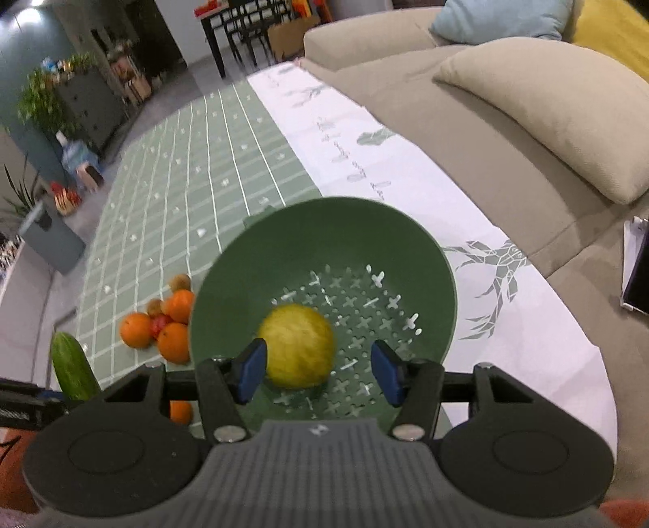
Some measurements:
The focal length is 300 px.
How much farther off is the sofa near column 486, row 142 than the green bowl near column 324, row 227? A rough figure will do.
roughly 9 cm
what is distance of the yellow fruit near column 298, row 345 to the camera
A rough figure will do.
roughly 22 cm
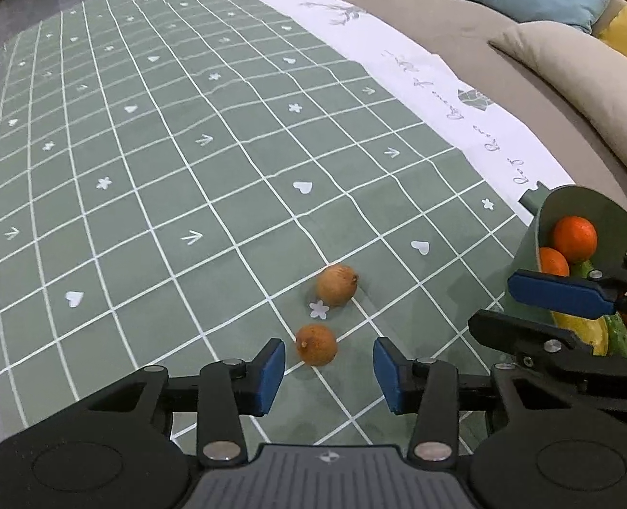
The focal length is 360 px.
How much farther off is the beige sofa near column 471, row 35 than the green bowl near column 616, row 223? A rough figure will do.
roughly 30 cm
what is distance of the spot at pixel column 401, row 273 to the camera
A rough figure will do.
roughly 26 cm
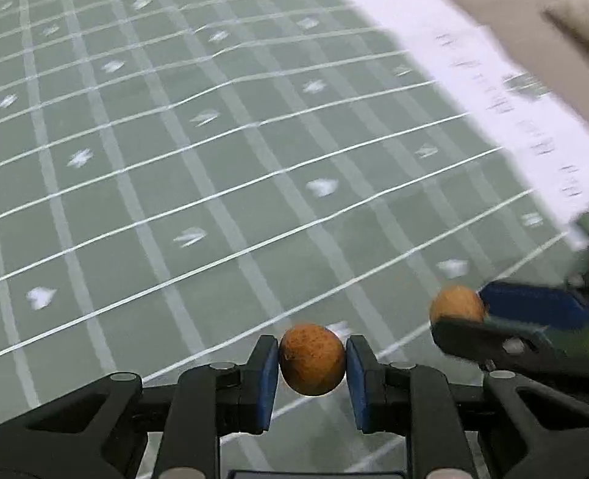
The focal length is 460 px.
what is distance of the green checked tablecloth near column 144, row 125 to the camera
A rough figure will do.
roughly 32 cm
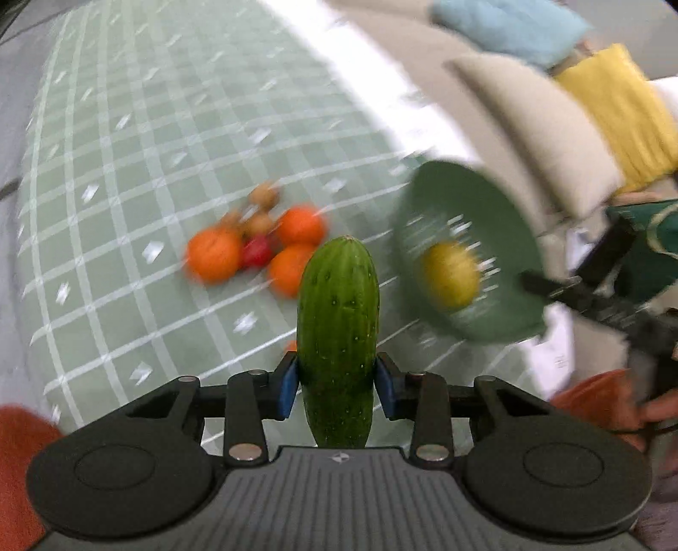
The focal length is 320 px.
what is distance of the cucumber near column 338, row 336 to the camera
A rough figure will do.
roughly 11 cm
